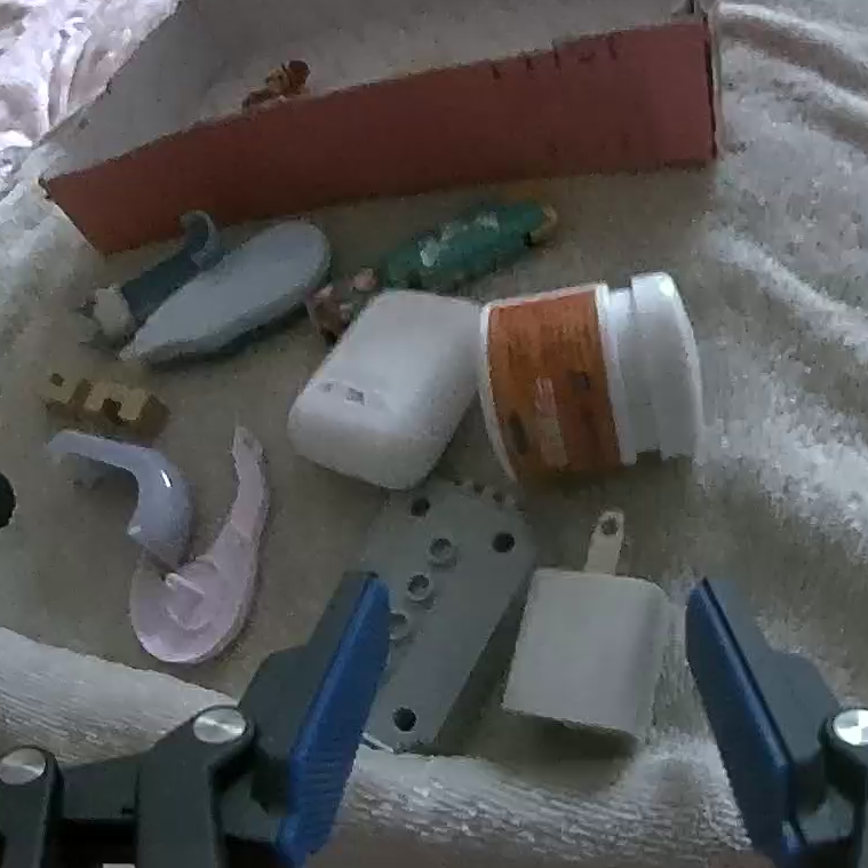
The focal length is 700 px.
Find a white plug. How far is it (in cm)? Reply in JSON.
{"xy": [590, 647], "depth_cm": 12.2}
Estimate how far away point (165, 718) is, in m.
0.132
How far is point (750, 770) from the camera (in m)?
0.078
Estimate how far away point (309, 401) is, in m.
0.169
